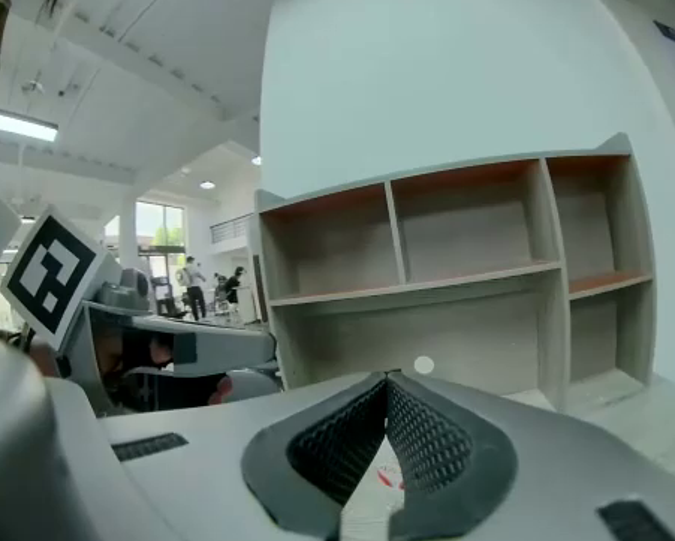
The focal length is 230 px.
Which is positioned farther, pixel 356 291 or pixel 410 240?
pixel 410 240

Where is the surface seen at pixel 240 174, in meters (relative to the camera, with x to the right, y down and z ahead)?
(-2.228, -2.075, 4.766)

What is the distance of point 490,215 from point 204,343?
559 mm

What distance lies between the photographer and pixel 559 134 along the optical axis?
0.337 m

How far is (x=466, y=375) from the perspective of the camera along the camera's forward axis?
482mm

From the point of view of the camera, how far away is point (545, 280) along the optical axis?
34.2 centimetres

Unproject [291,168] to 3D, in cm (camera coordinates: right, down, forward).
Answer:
(-14.3, -29.3, 63.0)

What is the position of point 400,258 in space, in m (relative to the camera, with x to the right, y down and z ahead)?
(0.114, -0.021, 0.399)

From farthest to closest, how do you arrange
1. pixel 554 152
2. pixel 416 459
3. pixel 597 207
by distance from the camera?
pixel 597 207, pixel 554 152, pixel 416 459

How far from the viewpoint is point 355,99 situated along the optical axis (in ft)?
1.776

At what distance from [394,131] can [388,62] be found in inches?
9.73

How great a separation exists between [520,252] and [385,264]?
33.2 centimetres

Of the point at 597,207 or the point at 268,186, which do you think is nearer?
the point at 597,207

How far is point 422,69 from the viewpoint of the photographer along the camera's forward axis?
46.1 centimetres

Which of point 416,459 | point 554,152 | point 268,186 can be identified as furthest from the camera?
point 268,186

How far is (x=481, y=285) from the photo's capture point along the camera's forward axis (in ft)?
1.462

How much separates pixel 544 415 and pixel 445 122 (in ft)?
2.038

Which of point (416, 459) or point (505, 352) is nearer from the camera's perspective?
point (416, 459)

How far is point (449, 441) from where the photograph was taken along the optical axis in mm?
57

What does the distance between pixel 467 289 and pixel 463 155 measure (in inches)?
13.03

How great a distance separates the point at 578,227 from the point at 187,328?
0.716 m

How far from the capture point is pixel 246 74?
1.568 m

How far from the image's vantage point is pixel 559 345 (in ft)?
1.000
